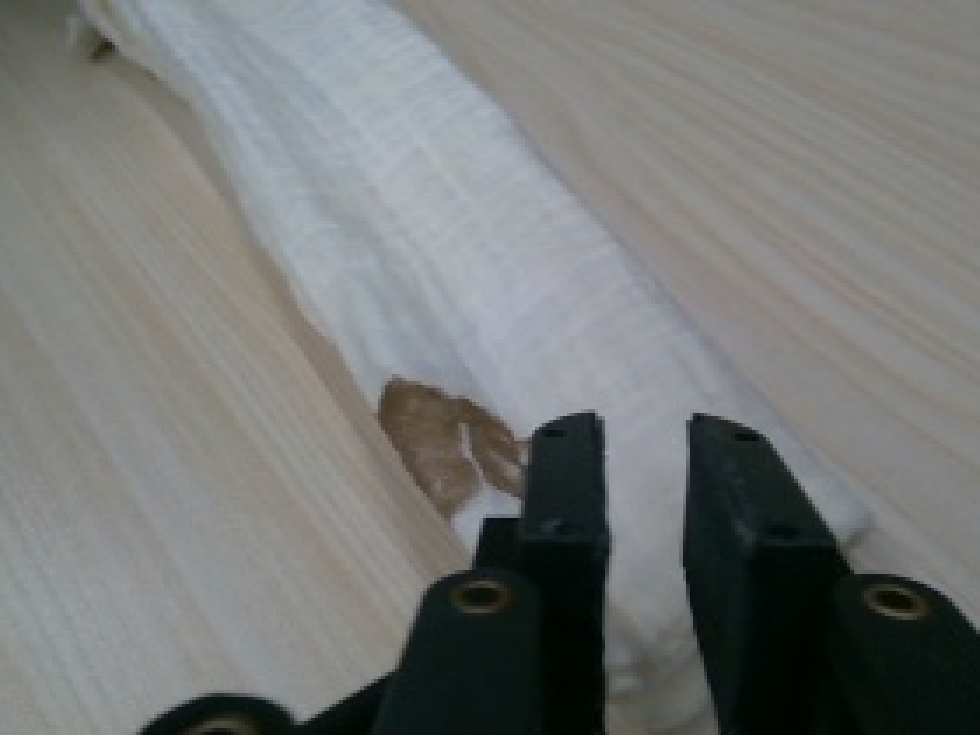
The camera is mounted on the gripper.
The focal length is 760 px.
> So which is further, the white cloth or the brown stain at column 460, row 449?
I think the white cloth.
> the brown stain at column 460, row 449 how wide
Something like 2.2 centimeters.
